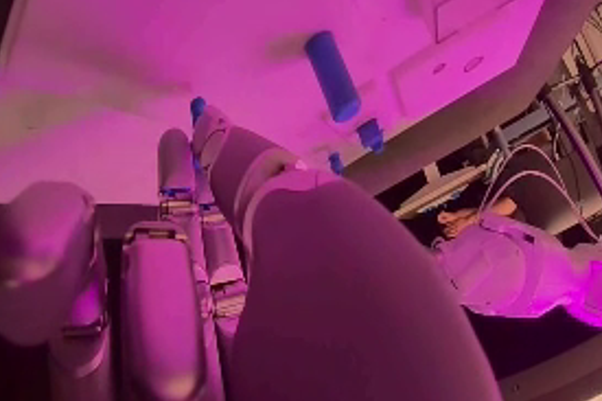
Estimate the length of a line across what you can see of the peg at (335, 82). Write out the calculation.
Physical size ≈ 4.2 cm
Edges: (316, 36), (350, 118)
Apparent size = √((350 − 316)² + (118 − 36)²) = 89 px
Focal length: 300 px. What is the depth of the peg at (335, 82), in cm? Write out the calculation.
Distance from the camera = focal length × physical size ÷ apparent size = 300 × 4.2 ÷ 89 = 14.2 cm
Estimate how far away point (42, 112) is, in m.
0.120
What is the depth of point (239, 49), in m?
0.147
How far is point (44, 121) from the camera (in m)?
0.126
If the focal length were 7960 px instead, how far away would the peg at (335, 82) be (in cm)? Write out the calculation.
Distance from the camera = focal length × physical size ÷ apparent size = 7960 × 4.2 ÷ 89 = 375.6 cm
